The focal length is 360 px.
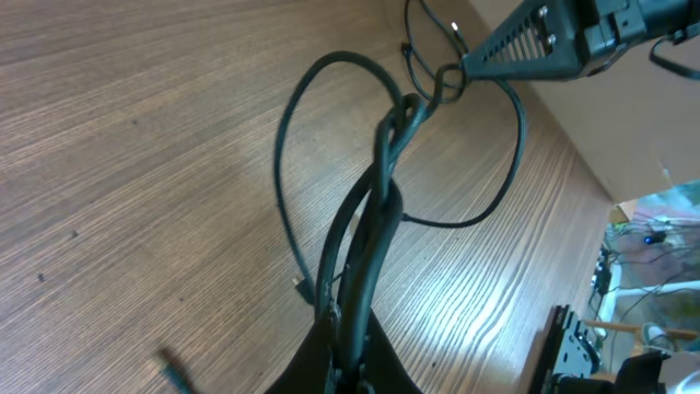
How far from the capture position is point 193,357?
294mm

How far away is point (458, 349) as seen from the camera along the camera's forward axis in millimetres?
437

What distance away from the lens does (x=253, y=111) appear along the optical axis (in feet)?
1.310

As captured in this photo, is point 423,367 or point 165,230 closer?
point 165,230

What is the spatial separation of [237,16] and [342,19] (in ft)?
0.540

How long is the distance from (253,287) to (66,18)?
1.011 ft

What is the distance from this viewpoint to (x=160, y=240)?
0.310m

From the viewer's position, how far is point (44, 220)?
274 millimetres

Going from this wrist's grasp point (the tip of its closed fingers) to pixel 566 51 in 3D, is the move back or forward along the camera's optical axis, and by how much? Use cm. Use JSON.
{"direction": "forward", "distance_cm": 14.6}

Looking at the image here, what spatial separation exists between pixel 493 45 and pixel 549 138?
0.557 m

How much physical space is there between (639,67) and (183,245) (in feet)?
2.657

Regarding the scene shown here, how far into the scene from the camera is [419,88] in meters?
0.566

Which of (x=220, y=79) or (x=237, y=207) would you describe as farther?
(x=220, y=79)

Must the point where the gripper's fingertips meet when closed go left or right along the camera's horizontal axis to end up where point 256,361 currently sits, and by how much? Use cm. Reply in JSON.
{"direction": "left", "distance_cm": 8.4}

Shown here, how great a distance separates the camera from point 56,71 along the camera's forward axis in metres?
0.311

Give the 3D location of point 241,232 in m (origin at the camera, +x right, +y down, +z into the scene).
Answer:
(-0.108, 0.034, 0.348)

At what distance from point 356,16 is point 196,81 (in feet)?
0.943

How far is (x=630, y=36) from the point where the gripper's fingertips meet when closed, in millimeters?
251

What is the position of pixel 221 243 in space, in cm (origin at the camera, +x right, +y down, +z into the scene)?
(-12.2, 4.3, 33.6)

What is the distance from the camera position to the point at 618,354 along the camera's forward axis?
202.1 centimetres

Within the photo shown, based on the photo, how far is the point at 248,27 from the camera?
0.435 metres

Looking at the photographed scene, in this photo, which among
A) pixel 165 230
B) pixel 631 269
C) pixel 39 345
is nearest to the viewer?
pixel 39 345

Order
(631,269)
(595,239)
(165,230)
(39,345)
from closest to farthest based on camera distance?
(39,345) < (165,230) < (595,239) < (631,269)

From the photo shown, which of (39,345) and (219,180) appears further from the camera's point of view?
(219,180)

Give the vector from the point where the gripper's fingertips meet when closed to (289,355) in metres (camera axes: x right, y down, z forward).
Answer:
(-0.057, 0.114, 0.239)

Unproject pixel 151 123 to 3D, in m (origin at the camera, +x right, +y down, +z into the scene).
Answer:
(-0.192, -0.072, 0.339)

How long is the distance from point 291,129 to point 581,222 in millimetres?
604
